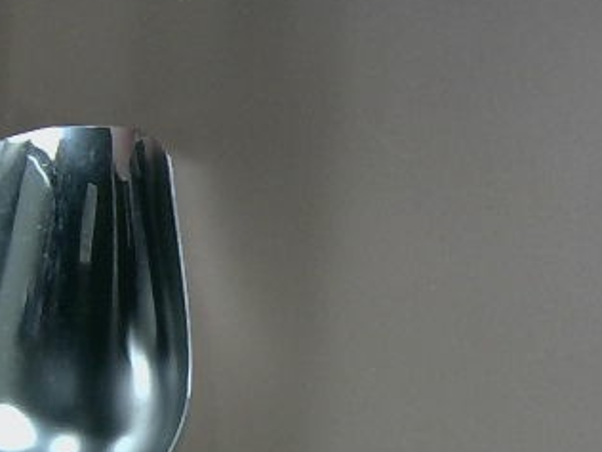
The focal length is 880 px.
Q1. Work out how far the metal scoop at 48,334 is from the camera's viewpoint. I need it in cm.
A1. The metal scoop at 48,334 sits 33.4 cm from the camera.

